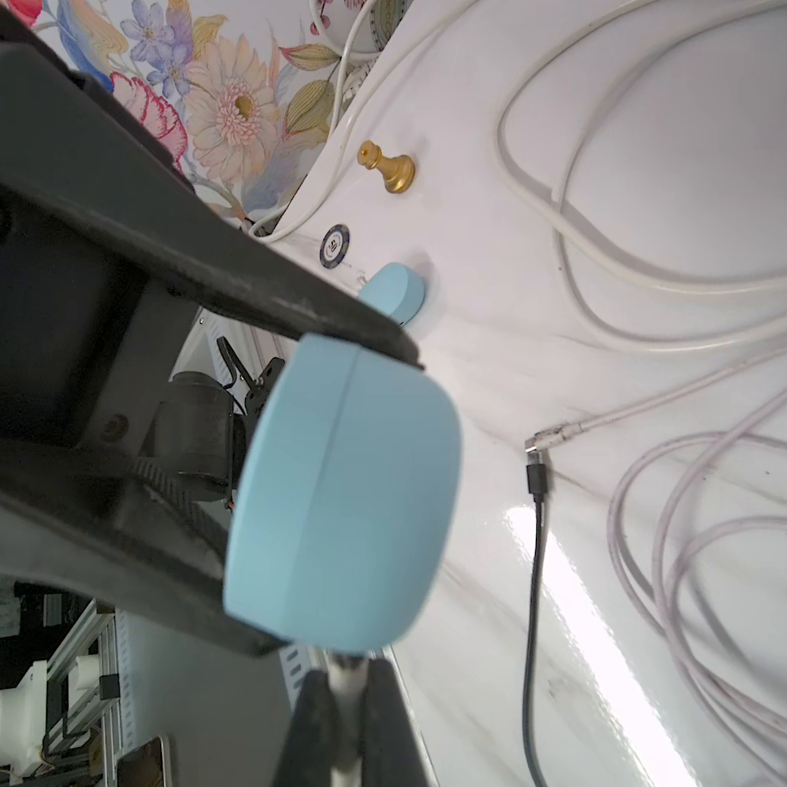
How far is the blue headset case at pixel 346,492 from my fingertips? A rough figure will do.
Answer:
approx. 5 cm
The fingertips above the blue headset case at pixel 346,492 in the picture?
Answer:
no
